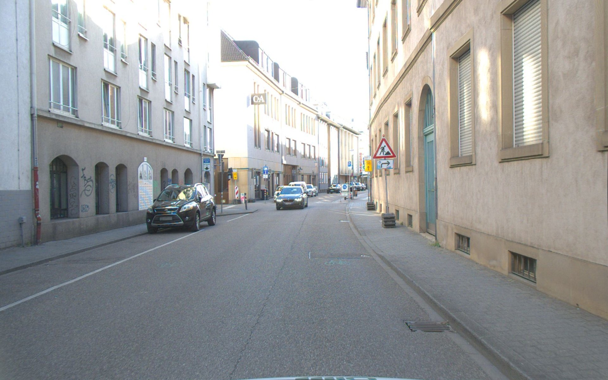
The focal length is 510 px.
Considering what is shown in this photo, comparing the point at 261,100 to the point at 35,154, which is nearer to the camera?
the point at 35,154

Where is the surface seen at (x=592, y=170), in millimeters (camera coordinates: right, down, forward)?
(3175, -171, 5724)

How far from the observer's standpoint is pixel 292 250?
12.2m

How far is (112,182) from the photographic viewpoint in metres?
18.9

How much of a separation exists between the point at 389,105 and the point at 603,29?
16.4m

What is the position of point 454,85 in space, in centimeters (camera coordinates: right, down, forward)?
(310, -206, 1085)

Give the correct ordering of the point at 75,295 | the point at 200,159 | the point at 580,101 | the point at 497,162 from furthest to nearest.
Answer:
the point at 200,159 > the point at 497,162 > the point at 75,295 > the point at 580,101

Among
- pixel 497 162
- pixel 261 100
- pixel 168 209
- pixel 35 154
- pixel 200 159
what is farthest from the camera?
pixel 261 100

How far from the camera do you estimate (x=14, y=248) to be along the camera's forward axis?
42.1ft

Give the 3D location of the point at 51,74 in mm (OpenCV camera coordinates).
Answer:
(-7540, -3131, 14979)

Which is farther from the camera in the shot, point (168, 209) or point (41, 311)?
point (168, 209)

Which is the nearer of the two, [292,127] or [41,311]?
[41,311]

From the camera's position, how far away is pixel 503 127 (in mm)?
8136

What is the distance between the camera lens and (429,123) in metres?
14.6

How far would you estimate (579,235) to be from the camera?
19.7ft

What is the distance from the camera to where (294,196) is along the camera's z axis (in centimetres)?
3282

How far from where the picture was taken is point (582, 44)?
5.85 meters

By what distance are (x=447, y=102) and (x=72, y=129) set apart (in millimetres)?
11477

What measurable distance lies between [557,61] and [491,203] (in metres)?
2.91

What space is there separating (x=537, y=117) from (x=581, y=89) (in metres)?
1.55

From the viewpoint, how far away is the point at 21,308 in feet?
22.8

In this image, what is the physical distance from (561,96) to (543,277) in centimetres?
229

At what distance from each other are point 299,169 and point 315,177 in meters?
10.1
